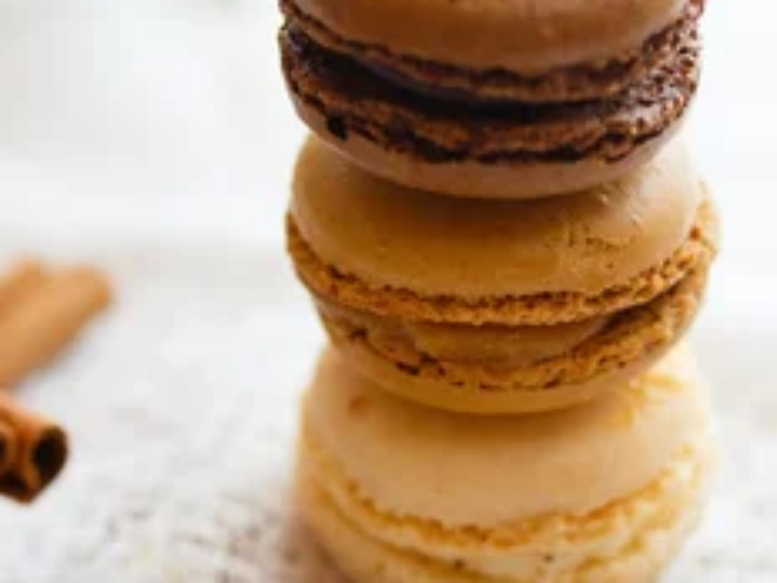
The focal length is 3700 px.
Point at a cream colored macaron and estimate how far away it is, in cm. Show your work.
Pixel: (500, 279)
Edges: (299, 276), (704, 283)
Size in the image = √((704 − 299)² + (283 − 276)²) = 405 px
Physical size ≈ 3.8 cm
Depth = focal length × physical size / size in the image = 3700 × 3.8 / 405 = 34.7 cm
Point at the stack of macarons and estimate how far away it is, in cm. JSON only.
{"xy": [500, 219], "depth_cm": 34.2}
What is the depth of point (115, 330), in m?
0.415
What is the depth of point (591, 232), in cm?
34.2
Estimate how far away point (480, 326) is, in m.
0.346
